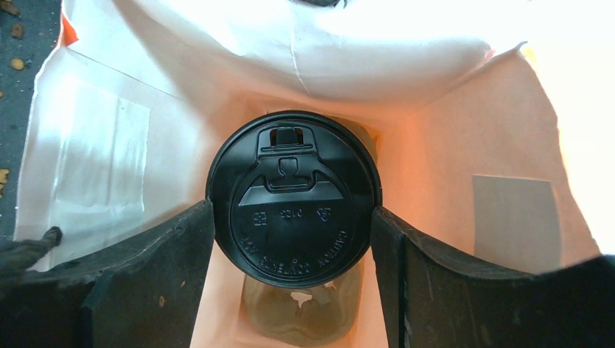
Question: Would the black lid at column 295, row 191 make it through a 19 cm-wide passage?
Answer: Yes

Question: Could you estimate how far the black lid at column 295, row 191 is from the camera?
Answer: About 14.3 cm

